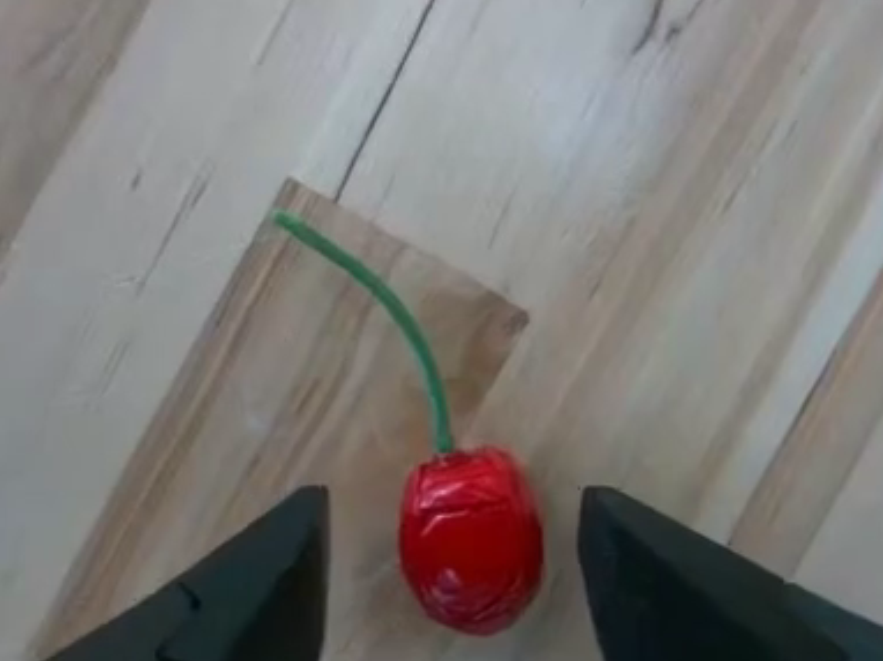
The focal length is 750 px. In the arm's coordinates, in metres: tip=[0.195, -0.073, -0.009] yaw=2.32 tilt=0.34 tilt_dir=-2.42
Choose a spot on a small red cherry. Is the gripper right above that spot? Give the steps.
Small red cherry: at (470, 539)
Where the gripper would land: (470, 526)
Error right in the image ≈ 0.000 m
Error up in the image ≈ -0.001 m
Image right, in the arm's axes = (cos(yaw), sin(yaw)) = (cos(2.32), sin(2.32)) = (-0.681, 0.732)
Image up, in the arm's axes = (-sin(yaw), cos(yaw)) = (-0.732, -0.681)
Move = error right × image right + error up × image up = 0.000 × (-0.681, 0.732) + (-0.001) × (-0.732, -0.681) = (0.001, 0.001) m
New position = tip + move = (0.195, -0.073) + (0.001, 0.001) = (0.196, -0.072) m
Length of the move = √(0.001² + 0.001²) = 0.001 m
Lined up (within 0.02 m)? 0.001 < 0.02, so yes
